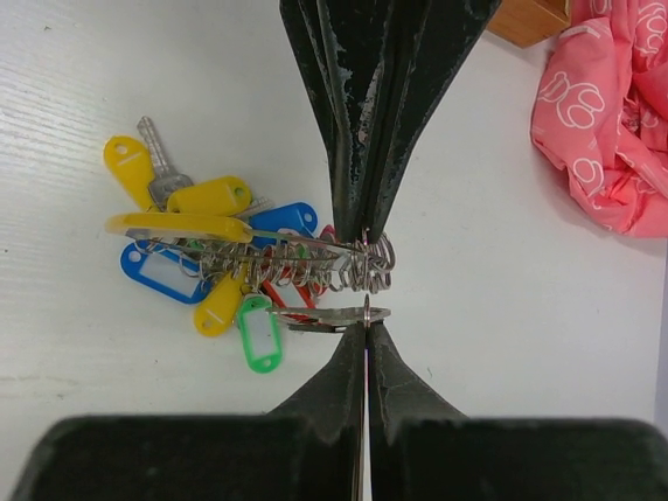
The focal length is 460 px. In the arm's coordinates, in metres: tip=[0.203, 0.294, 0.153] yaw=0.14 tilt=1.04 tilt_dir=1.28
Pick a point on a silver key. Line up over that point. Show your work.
Silver key: at (167, 181)
Where the gripper would land: (230, 312)
Error right in the image ≈ -0.033 m
Error up in the image ≈ 0.071 m
Image right, in the arm's axes = (cos(yaw), sin(yaw)) = (cos(0.14), sin(0.14)) = (0.990, 0.140)
Image up, in the arm's axes = (-sin(yaw), cos(yaw)) = (-0.140, 0.990)
Move = error right × image right + error up × image up = -0.033 × (0.990, 0.140) + 0.071 × (-0.140, 0.990) = (-0.043, 0.066) m
Goal = tip + move = (0.203, 0.294) + (-0.043, 0.066) = (0.160, 0.360) m
Length of the move = √((-0.043)² + 0.066²) = 0.079 m
Already lined up (within 0.02 m)? 0.079 ≥ 0.02, so no
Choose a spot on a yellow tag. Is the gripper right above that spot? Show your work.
Yellow tag: at (125, 154)
Where the gripper would land: (230, 312)
Error right in the image ≈ -0.054 m
Error up in the image ≈ 0.083 m
Image right, in the arm's axes = (cos(yaw), sin(yaw)) = (cos(0.14), sin(0.14)) = (0.990, 0.140)
Image up, in the arm's axes = (-sin(yaw), cos(yaw)) = (-0.140, 0.990)
Move = error right × image right + error up × image up = -0.054 × (0.990, 0.140) + 0.083 × (-0.140, 0.990) = (-0.065, 0.075) m
Goal = tip + move = (0.203, 0.294) + (-0.065, 0.075) = (0.138, 0.369) m
Length of the move = √((-0.065)² + 0.075²) = 0.099 m
Lined up (within 0.02 m)? 0.099 ≥ 0.02, so no
